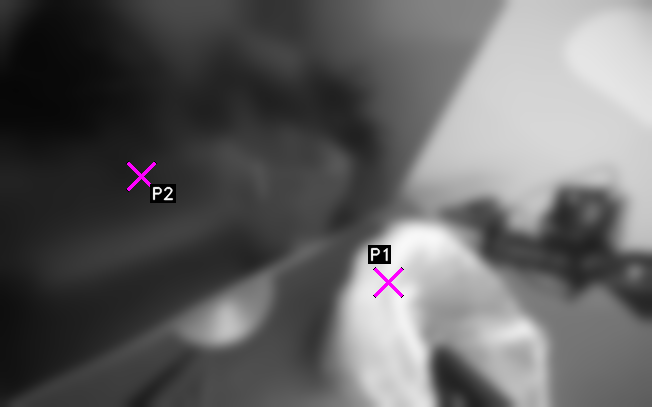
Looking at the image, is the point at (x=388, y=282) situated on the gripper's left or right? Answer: right
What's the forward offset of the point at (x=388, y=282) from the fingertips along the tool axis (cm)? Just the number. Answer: 12.5
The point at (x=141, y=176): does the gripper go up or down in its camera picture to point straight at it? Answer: up
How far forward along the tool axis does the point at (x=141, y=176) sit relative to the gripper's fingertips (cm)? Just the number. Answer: 4.6
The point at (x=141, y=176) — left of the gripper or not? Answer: yes
